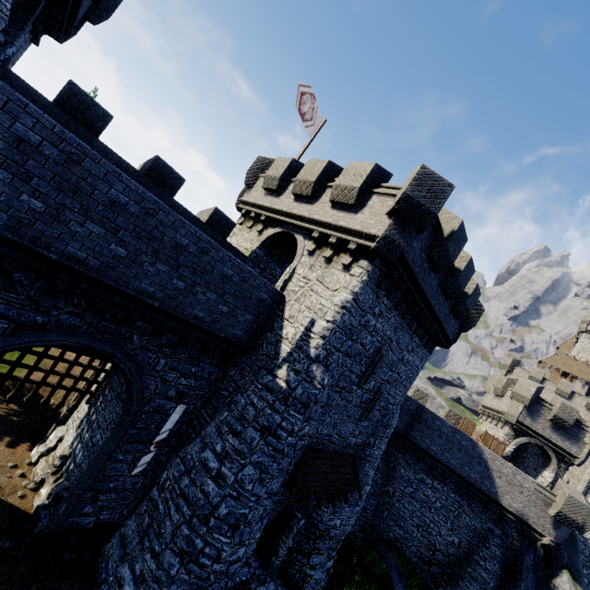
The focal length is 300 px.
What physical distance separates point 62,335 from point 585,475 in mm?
46975

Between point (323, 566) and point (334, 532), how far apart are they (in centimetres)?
200

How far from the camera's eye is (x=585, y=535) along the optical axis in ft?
97.1

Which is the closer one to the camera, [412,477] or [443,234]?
[443,234]

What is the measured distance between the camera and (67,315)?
7.92 meters

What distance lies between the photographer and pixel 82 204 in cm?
688

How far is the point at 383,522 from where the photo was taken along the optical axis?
21.0 m

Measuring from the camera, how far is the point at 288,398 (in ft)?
32.3

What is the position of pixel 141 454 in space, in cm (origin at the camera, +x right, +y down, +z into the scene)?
(-572, 596, 1100)

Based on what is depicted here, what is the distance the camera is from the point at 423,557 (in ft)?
66.2

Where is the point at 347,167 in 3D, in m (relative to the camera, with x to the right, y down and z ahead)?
(2.11, -5.17, 11.95)

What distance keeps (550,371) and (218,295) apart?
192ft

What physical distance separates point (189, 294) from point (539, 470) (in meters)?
31.2

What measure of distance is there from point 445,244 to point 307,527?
48.2 ft

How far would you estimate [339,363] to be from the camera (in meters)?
11.0

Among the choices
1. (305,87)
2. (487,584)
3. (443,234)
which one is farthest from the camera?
(487,584)

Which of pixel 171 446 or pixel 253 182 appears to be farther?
pixel 253 182

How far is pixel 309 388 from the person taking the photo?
9898mm

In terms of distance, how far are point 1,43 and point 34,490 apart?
1440 cm

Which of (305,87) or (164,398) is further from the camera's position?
(305,87)

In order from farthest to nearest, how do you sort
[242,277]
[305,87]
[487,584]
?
[487,584], [305,87], [242,277]

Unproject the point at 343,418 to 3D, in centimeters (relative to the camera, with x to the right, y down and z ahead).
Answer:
(213, 542, 1298)

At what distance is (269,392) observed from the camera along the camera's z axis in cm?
1023
